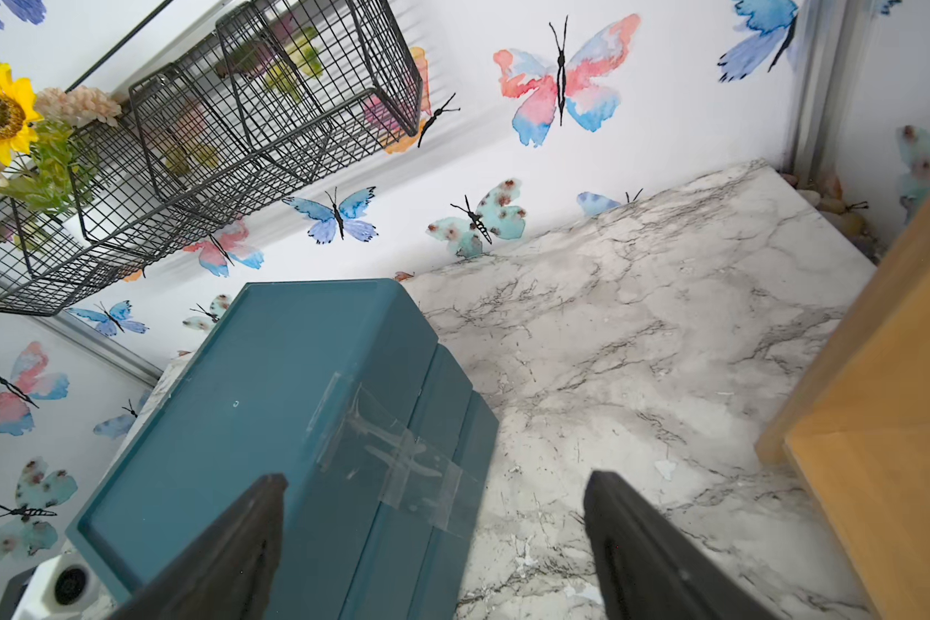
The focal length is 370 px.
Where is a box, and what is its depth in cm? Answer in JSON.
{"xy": [250, 406], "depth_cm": 23.8}
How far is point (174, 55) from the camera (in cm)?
38.0
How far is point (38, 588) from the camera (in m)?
0.23
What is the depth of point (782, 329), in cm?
32.8
